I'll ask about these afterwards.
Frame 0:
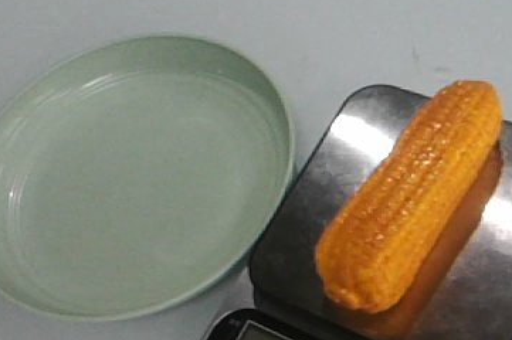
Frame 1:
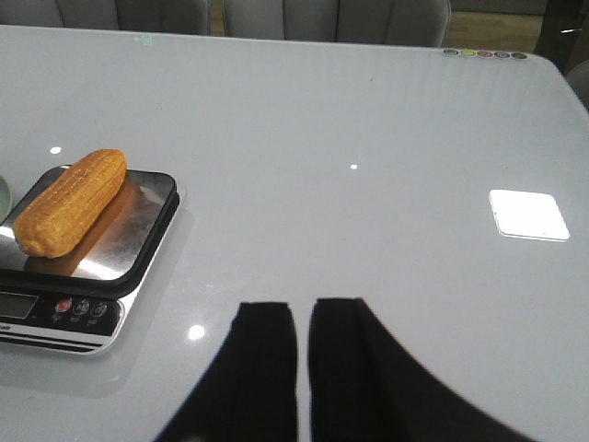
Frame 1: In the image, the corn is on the left.
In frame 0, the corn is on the right.
